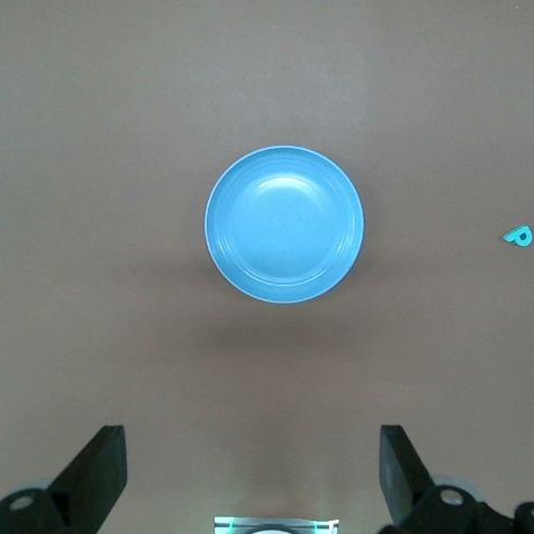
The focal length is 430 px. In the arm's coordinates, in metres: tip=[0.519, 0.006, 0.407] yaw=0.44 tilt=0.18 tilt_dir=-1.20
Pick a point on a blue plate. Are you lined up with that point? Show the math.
Blue plate: pixel (284, 223)
Where the gripper would land: (276, 235)
Offset right in the image ≈ 0.009 m
Offset up in the image ≈ 0.015 m
Image right, in the arm's axes = (cos(yaw), sin(yaw)) = (cos(0.44), sin(0.44)) = (0.905, 0.426)
Image up, in the arm's axes = (-sin(yaw), cos(yaw)) = (-0.426, 0.905)
Move = offset right × image right + offset up × image up = 0.009 × (0.905, 0.426) + 0.015 × (-0.426, 0.905) = (0.002, 0.017) m
New position = tip + move = (0.519, 0.006) + (0.002, 0.017) = (0.521, 0.023) m
Length of the move = √(0.002² + 0.017²) = 0.017 m
Lined up (within 0.02 m)? 0.017 < 0.02, so yes
